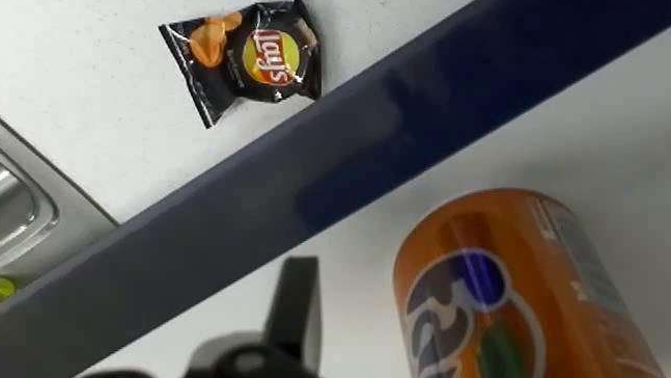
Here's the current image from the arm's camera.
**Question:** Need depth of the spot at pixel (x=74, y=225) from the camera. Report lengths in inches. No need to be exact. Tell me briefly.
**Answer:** From the viewpoint of this photo, the spot at pixel (x=74, y=225) is 39 in away.

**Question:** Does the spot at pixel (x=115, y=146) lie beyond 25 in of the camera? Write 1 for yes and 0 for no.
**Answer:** 1

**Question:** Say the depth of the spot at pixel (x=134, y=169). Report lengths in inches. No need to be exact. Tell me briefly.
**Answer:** The distance between the lens and the spot at pixel (x=134, y=169) is 38 in.

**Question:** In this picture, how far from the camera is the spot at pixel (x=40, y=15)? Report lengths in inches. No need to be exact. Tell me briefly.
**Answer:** The depth of the spot at pixel (x=40, y=15) is 33 in.

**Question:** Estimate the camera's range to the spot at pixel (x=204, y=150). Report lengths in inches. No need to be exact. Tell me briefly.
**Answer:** Looking through the camera, the spot at pixel (x=204, y=150) is about 37 in away.

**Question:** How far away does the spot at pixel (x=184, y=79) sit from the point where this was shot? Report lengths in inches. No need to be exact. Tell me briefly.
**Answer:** From the viewpoint of this photo, the spot at pixel (x=184, y=79) is 35 in away.

